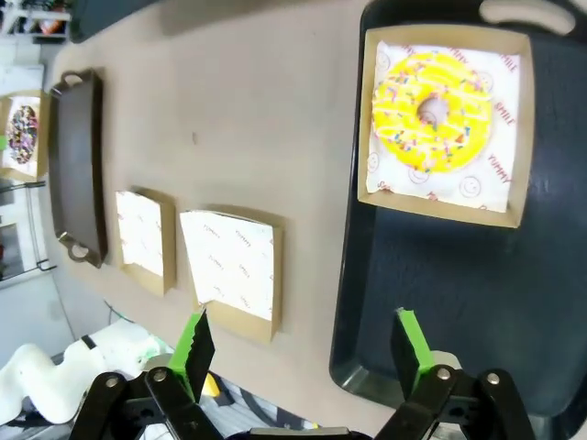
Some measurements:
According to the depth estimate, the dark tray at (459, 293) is 0.271 metres from the camera.
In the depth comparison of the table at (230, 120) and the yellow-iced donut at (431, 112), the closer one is the yellow-iced donut.
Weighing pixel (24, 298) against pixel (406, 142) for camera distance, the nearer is pixel (406, 142).
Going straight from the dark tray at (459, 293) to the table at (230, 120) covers 0.304 metres.
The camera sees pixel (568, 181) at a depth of 0.202 metres.
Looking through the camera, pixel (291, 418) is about 0.623 metres away.
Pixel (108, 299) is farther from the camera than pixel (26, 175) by 0.249 metres.
